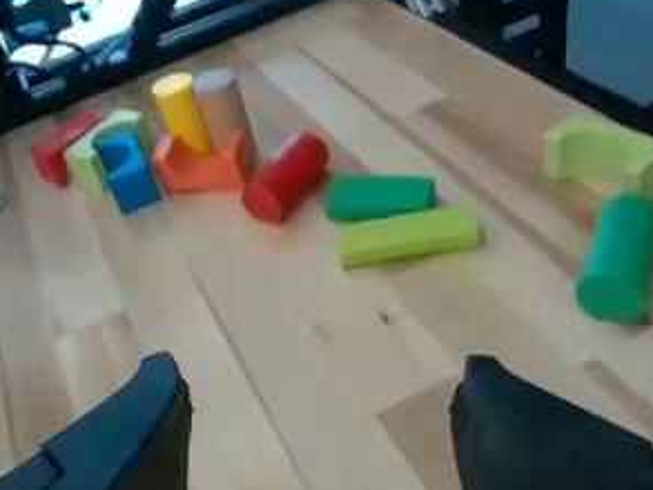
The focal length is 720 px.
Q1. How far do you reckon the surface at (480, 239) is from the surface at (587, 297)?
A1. 7.6 centimetres

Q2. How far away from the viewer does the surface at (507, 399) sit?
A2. 9.1 centimetres

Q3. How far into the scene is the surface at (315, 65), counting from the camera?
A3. 59.9 centimetres

